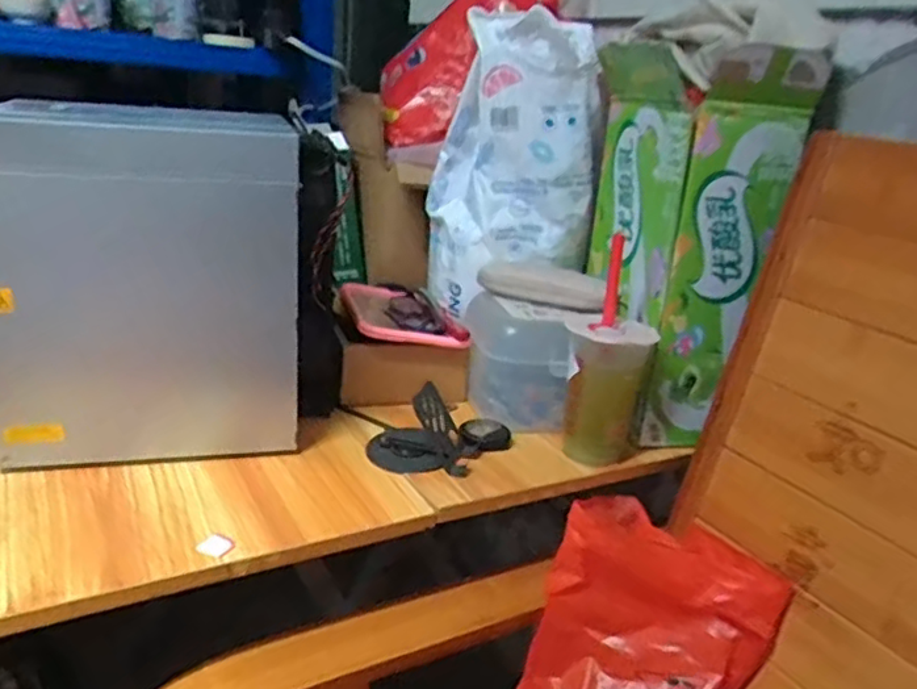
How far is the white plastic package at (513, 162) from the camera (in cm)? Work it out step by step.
Endpoints: (489, 11), (459, 318)
True size ≈ 37.0 cm
Size in the image = √((489 − 459)² + (318 − 11)²) = 308 px
Focal length ≈ 750 px
Distance = focal length × true size ÷ size in the image = 750 × 37.0 ÷ 308 = 90.1 cm
